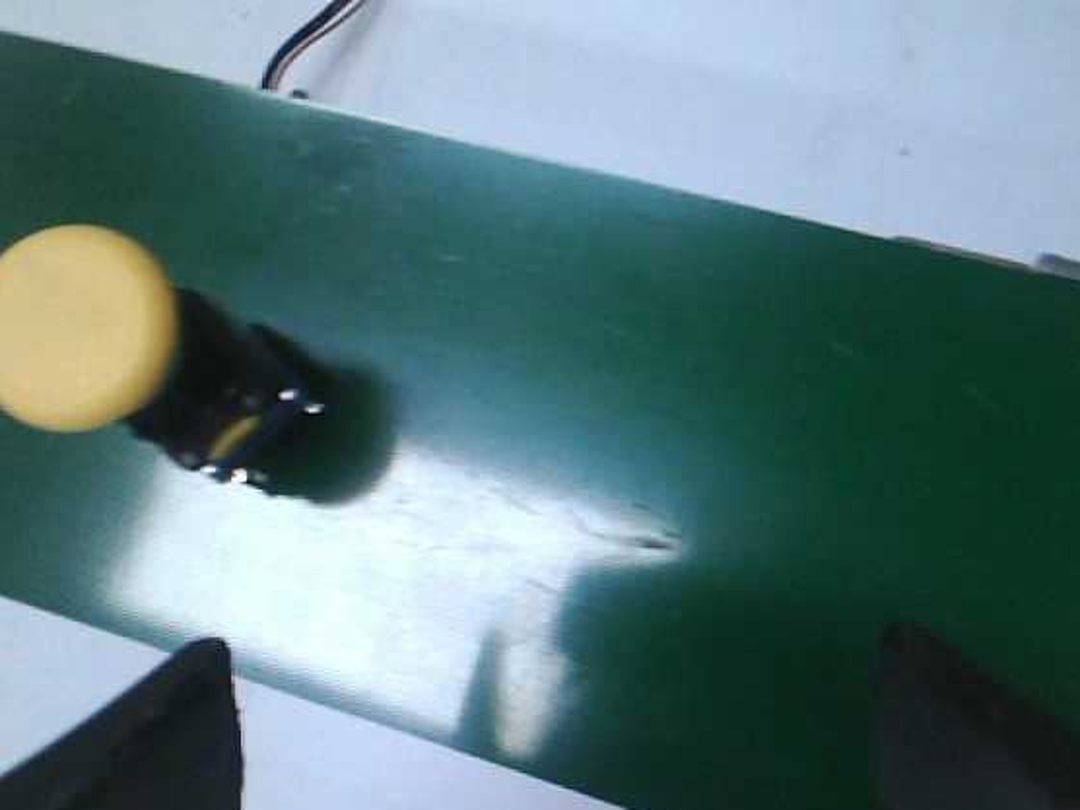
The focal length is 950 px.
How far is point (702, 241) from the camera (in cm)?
23.7
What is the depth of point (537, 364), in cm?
23.7
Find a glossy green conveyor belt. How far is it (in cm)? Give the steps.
Location: (659, 441)
Endpoints: (475, 753), (609, 179)
Size in pixels = √((609 - 475)² + (753 - 179)²) = 589 px
Real size ≈ 14.3 cm
Distance from the camera = focal length × real size / size in pixels = 950 × 14.3 / 589 = 23.1 cm
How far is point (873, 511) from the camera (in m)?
0.223
